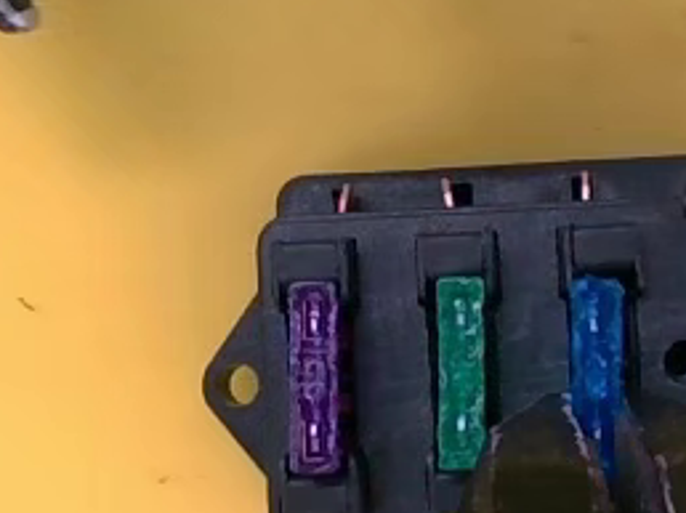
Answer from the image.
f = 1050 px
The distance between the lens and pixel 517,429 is 9.3 centimeters.
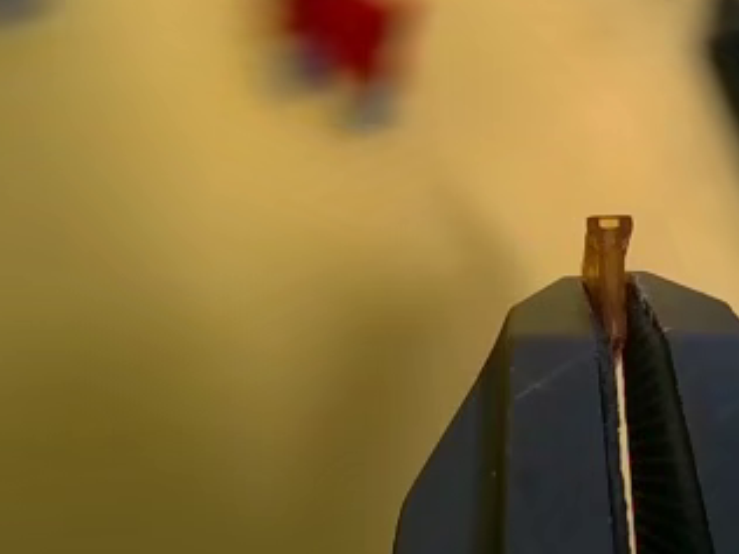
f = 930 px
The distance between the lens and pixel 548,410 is 6.9 centimeters.
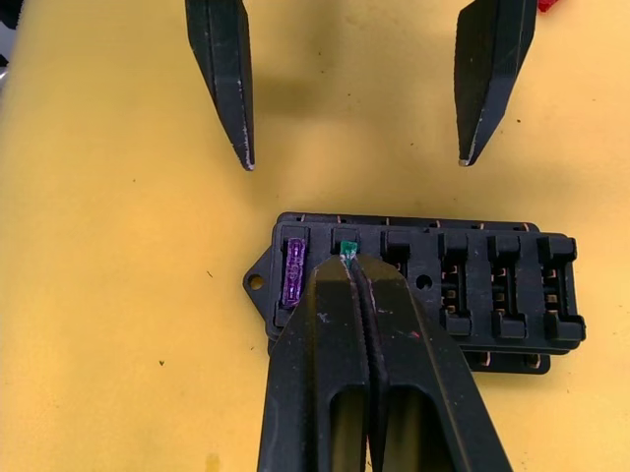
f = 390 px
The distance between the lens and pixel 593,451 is 12.0 centimeters.
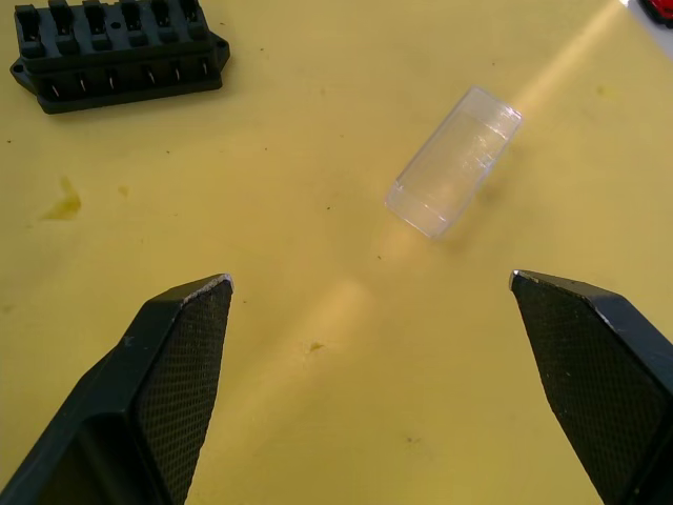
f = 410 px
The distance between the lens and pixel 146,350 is 6.4 centimeters.
